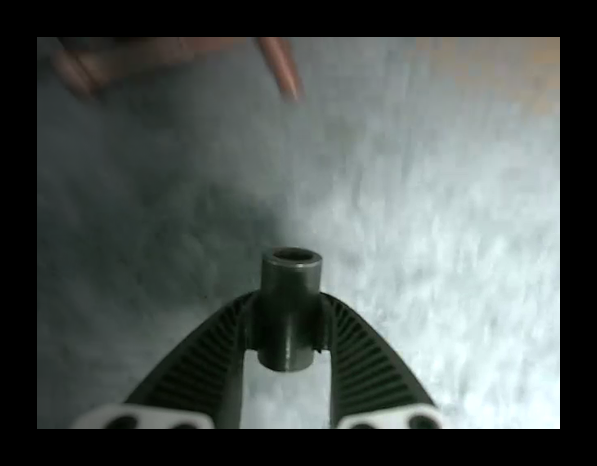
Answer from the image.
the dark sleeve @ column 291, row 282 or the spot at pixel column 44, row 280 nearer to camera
Looks like the dark sleeve @ column 291, row 282.
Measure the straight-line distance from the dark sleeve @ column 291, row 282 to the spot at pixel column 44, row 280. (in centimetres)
Roughly 10.0 centimetres in a straight line.
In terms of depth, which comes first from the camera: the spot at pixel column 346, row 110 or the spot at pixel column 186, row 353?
the spot at pixel column 186, row 353
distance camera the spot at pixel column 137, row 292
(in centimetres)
About 14.1 centimetres.
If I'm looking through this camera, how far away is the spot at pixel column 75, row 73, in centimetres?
13.6 centimetres.
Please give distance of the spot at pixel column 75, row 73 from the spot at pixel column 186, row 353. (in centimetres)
It comes to 11.5 centimetres.
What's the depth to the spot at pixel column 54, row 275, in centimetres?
Somewhere near 13.8 centimetres.
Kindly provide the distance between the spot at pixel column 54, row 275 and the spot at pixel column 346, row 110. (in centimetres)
Around 13.6 centimetres, point to point.
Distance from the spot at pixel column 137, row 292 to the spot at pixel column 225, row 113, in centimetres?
Somewhere around 8.1 centimetres.
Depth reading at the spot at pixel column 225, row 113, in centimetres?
15.7 centimetres from the camera.
